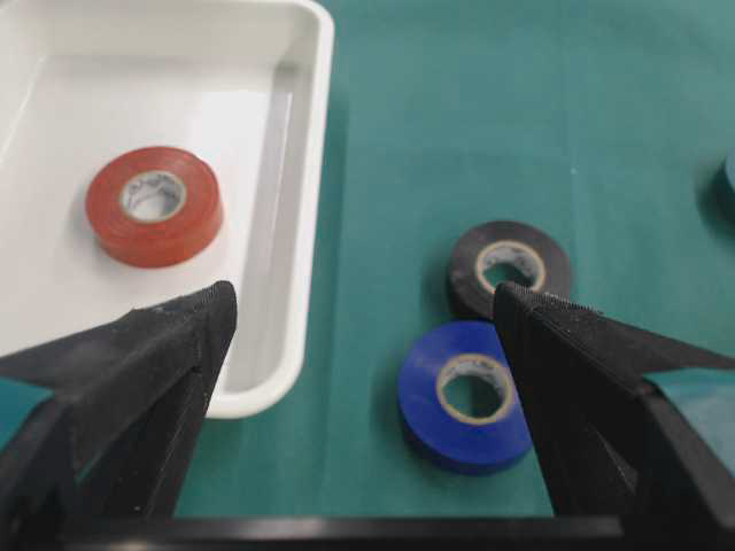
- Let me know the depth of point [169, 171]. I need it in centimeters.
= 42.0
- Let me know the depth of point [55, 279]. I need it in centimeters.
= 40.5
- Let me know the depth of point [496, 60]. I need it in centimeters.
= 51.1
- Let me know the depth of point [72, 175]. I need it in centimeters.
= 44.5
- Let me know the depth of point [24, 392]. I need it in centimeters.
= 9.5
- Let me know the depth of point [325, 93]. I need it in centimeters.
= 43.4
